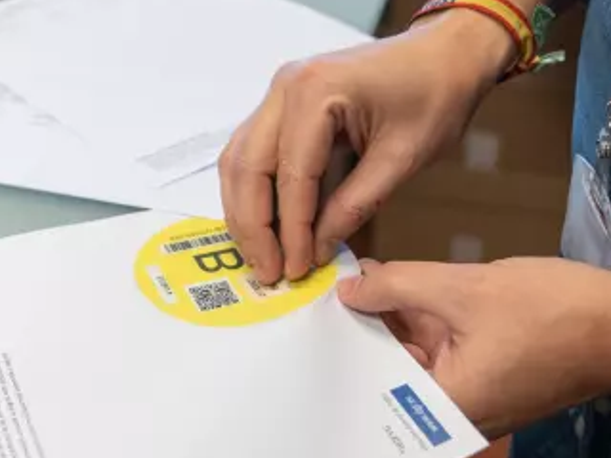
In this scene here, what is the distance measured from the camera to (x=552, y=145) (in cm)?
155

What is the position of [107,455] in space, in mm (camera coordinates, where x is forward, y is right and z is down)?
(495, -82, 94)

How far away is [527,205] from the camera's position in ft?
5.18

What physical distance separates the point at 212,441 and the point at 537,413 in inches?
6.5

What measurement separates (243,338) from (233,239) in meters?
0.08

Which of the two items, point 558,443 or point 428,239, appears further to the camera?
point 428,239

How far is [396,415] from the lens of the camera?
52 centimetres

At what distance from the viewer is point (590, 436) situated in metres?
0.70

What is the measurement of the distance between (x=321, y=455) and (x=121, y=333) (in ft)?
0.40

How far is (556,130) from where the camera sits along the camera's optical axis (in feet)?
5.06

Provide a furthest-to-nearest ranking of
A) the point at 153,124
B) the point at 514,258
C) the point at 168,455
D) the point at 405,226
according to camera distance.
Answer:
the point at 405,226, the point at 153,124, the point at 514,258, the point at 168,455

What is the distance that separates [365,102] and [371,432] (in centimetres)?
21

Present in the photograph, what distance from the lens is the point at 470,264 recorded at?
1.91 feet

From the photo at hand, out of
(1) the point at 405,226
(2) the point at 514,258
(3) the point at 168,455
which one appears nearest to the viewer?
(3) the point at 168,455

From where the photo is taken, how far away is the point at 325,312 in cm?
59

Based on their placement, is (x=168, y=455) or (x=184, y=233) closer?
(x=168, y=455)

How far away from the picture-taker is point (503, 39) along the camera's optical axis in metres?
0.71

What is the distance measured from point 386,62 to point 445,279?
0.50ft

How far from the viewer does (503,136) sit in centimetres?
157

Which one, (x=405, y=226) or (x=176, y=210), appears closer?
(x=176, y=210)

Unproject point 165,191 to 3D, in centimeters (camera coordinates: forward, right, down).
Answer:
(69, -8, -2)

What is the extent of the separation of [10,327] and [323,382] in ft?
0.50

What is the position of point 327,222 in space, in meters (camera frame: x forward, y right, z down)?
(0.62, 0.01, 0.00)
